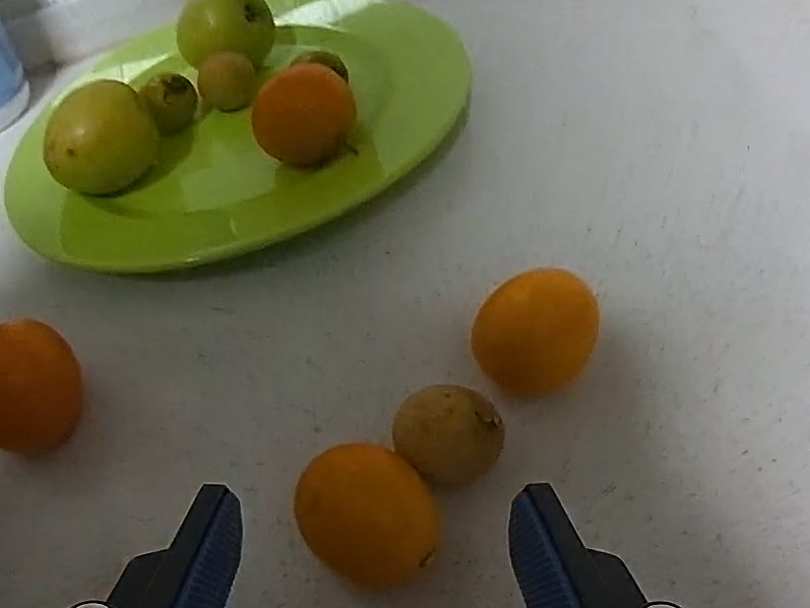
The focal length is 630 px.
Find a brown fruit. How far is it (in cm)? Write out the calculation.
Position in the image: (447, 429)
Edge pixels: (409, 396), (489, 468)
Apparent size = √((489 - 409)² + (468 - 396)²) = 108 px
Real size ≈ 2.7 cm
Distance = focal length × real size / apparent size = 630 × 2.7 / 108 = 15.8 cm
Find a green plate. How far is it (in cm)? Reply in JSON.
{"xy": [210, 199], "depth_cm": 23.9}
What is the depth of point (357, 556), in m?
0.133
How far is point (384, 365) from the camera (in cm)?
18.7
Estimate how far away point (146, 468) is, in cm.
17.6
